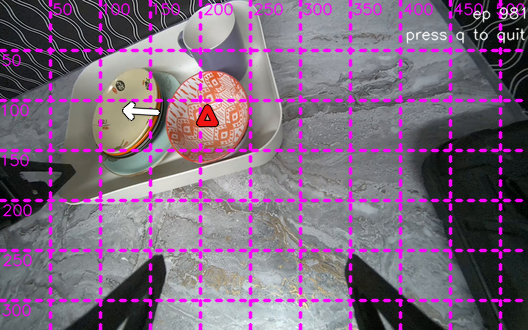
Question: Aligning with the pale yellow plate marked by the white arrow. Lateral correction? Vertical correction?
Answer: 0.238 meters left and 0.010 meters up

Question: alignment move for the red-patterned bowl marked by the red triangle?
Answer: 0.072 meters left and 0.014 meters up

